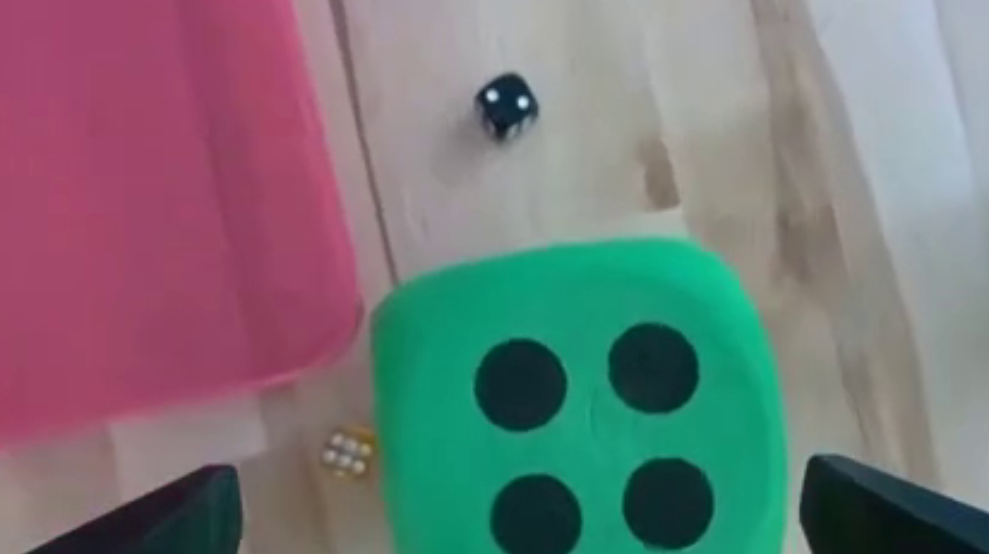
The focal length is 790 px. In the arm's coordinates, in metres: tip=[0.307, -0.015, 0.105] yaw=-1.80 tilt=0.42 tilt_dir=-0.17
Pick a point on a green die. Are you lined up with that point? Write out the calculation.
Green die: pixel (570, 444)
Spot straight below the gripper: (526, 486)
Gap right in the image ~ 0.008 m
Gap up in the image ~ 0.007 m
Image right, in the arm's axes = (cos(yaw), sin(yaw)) = (cos(-1.80), sin(-1.80)) = (-0.227, -0.974)
Image up, in the arm's axes = (-sin(yaw), cos(yaw)) = (0.974, -0.227)
Move = gap right * image right + gap up * image up = 0.008 * (-0.227, -0.974) + 0.007 * (0.974, -0.227) = (0.005, -0.009) m
Target = tip + move = (0.307, -0.015) + (0.005, -0.009) = (0.312, -0.024) m
Length of the move = sqrt(0.005**2 + (-0.009)**2) = 0.010 m
Lined up (within 0.02 m)? 0.010 < 0.02, so yes
